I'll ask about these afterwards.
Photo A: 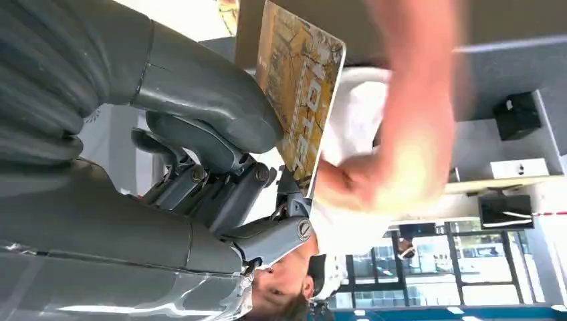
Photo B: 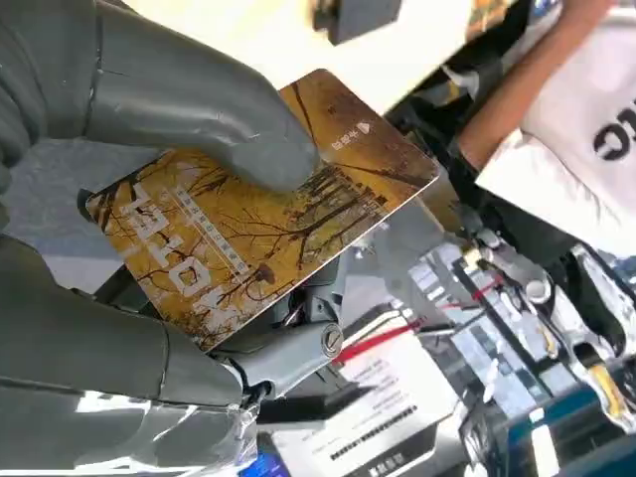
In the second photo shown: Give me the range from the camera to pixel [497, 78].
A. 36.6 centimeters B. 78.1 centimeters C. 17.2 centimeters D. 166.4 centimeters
B

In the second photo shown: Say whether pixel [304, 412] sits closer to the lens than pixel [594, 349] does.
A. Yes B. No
A

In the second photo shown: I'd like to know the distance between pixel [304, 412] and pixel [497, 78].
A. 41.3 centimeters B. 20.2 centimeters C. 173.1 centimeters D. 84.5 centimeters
D

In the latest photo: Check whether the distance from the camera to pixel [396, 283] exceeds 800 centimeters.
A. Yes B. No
B

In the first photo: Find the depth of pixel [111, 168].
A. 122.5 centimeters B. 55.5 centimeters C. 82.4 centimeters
A

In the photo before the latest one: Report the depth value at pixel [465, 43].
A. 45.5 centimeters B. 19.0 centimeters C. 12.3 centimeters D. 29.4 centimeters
B

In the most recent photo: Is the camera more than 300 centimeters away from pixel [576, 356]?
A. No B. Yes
A

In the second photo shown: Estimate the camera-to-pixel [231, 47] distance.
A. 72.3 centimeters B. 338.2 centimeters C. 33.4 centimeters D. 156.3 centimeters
C

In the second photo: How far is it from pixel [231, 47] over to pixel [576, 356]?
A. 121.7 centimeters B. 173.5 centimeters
B

